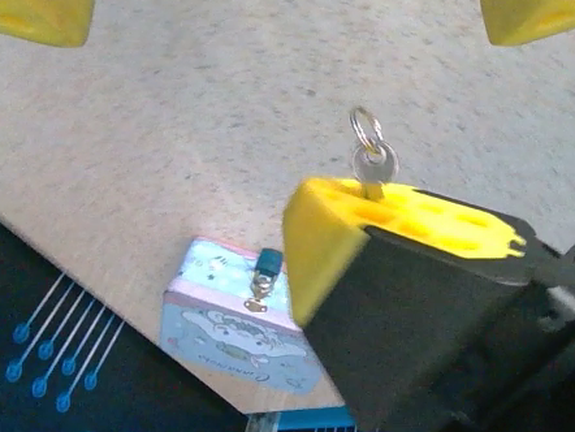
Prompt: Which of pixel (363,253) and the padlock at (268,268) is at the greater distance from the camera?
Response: padlock at (268,268)

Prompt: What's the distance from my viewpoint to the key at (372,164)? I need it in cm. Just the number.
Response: 14

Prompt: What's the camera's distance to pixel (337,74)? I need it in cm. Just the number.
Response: 37

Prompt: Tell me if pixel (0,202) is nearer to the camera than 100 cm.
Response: Yes

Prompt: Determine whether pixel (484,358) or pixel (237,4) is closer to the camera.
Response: pixel (484,358)

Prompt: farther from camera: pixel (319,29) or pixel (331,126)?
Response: pixel (331,126)

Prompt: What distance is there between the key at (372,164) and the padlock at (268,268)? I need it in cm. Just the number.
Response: 38

